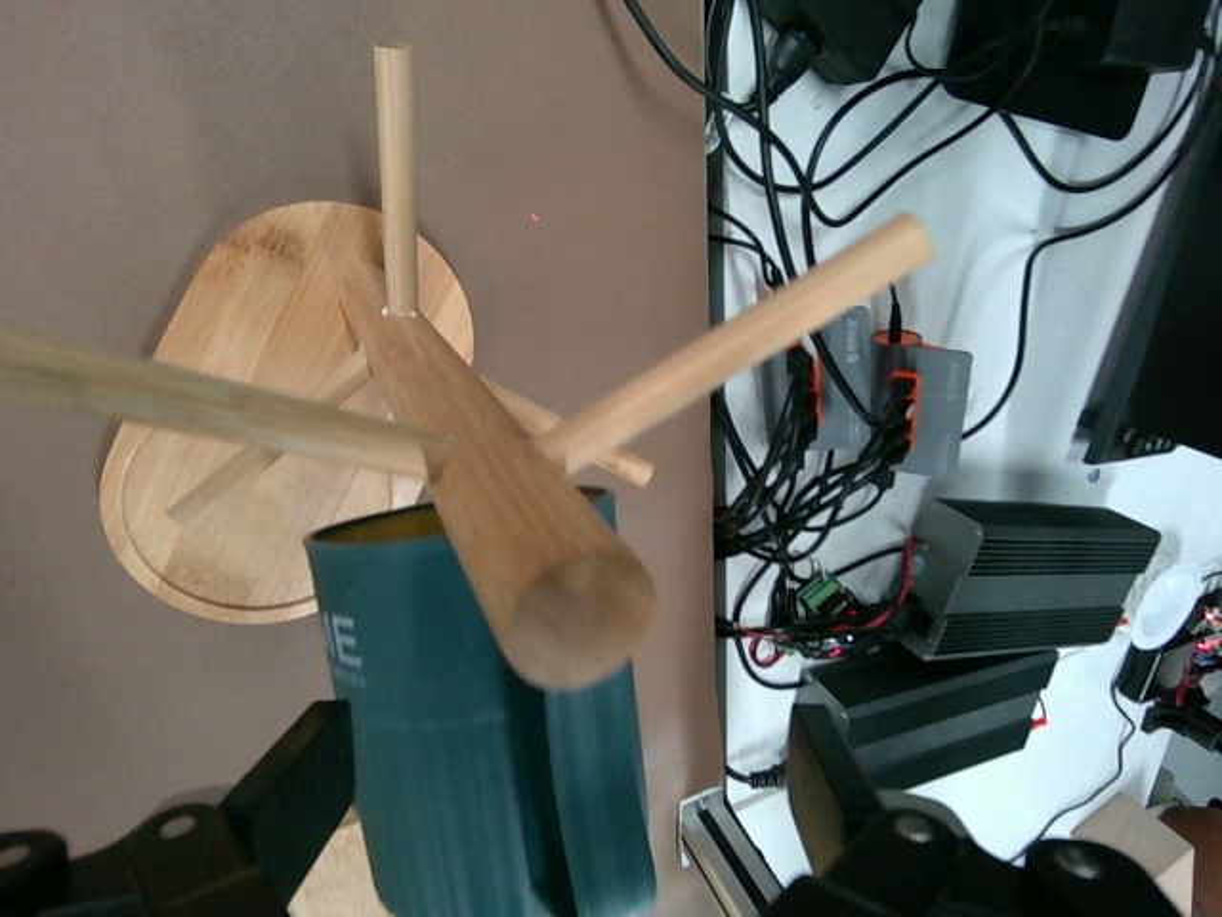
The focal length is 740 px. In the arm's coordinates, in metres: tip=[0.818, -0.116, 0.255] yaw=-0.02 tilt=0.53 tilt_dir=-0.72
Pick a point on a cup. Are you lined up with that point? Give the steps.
Cup: pixel (480, 746)
Spot straight below the gripper: (570, 746)
Gap right in the image: about -0.020 m
Gap up in the image: about 0.011 m
Image right, in the arm's axes = (cos(yaw), sin(yaw)) = (cos(-0.02), sin(-0.02)) = (1.000, -0.020)
Image up, in the arm's axes = (-sin(yaw), cos(yaw)) = (0.020, 1.000)
Move = gap right * image right + gap up * image up = -0.020 * (1.000, -0.020) + 0.011 * (0.020, 1.000) = (-0.020, 0.011) m
Target = tip + move = (0.818, -0.116) + (-0.020, 0.011) = (0.798, -0.105) m
Distance to move = sqrt((-0.020)^2 + 0.011^2) = 0.023 m
Lined up (within 0.02 m)? 0.023 >= 0.02, so no
